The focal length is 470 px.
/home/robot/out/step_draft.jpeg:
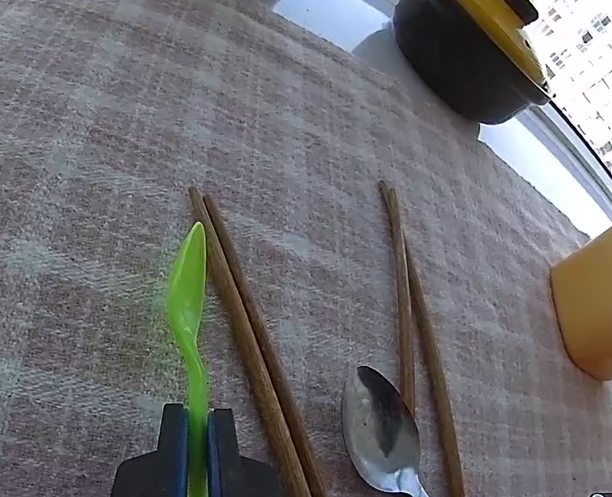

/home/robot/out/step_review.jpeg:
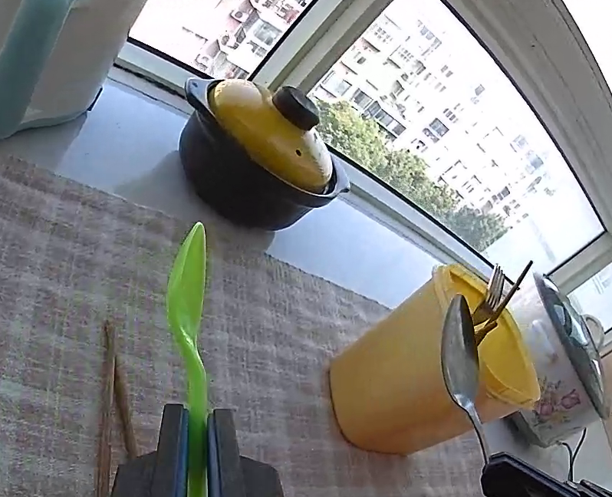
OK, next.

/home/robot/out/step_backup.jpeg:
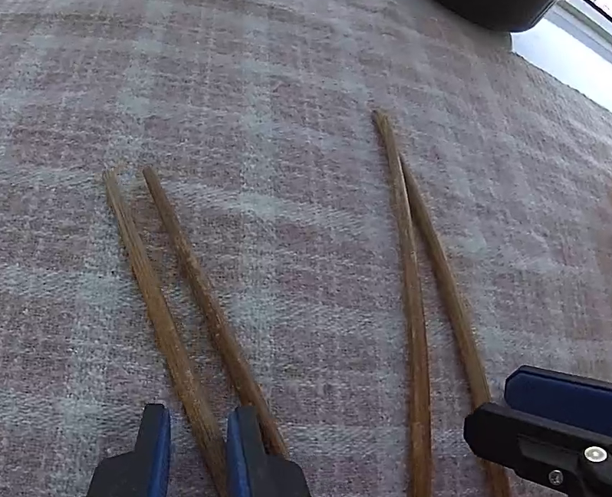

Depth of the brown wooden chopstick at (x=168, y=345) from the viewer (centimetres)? 13 centimeters.
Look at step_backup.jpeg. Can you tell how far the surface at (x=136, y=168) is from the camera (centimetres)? 16 centimeters.
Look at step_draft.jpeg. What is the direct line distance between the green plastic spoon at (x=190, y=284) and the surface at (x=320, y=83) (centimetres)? 18 centimeters.
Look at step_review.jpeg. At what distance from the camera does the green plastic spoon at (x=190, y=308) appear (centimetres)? 14 centimeters.
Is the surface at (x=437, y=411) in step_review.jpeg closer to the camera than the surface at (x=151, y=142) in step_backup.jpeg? Nope.
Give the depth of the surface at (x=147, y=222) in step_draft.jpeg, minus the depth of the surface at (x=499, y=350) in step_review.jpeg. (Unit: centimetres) -26 centimeters.
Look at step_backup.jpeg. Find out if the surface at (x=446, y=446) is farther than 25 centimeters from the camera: Nope.
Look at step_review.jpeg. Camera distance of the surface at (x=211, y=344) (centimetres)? 34 centimeters.
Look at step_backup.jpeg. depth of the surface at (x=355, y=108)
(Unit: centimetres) 21 centimeters.
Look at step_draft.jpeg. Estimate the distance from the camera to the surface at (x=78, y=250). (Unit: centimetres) 14 centimeters.
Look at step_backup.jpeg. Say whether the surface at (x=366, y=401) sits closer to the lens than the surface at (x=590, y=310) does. Yep.
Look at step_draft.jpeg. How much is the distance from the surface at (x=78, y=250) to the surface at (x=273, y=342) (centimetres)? 7 centimeters.
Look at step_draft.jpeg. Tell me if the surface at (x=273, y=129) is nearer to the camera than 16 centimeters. Nope.
